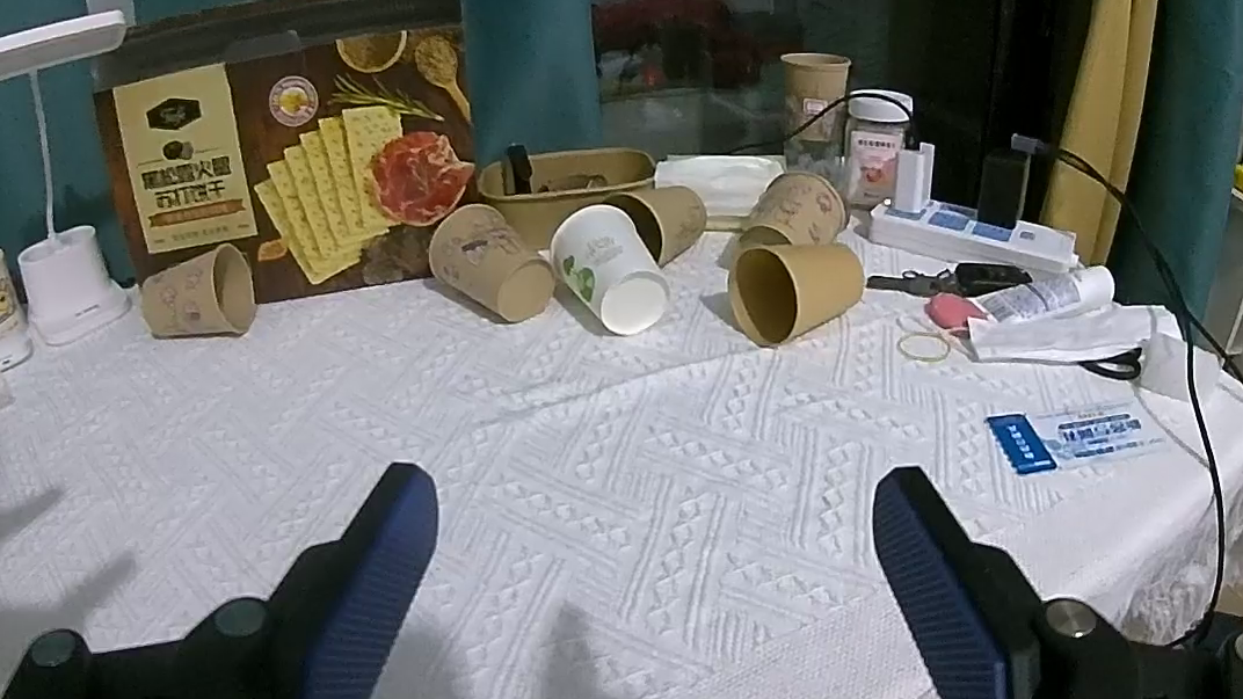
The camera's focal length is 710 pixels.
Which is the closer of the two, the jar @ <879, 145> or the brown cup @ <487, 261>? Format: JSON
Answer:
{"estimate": "brown cup"}
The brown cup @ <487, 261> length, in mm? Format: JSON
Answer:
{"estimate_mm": 106}
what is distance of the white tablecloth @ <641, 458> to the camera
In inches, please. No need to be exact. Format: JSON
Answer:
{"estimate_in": 16}
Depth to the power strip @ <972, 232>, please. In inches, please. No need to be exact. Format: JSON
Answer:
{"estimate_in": 24}
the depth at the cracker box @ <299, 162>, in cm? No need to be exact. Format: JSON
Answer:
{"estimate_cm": 54}
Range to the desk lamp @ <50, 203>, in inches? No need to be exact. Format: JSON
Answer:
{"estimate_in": 20}
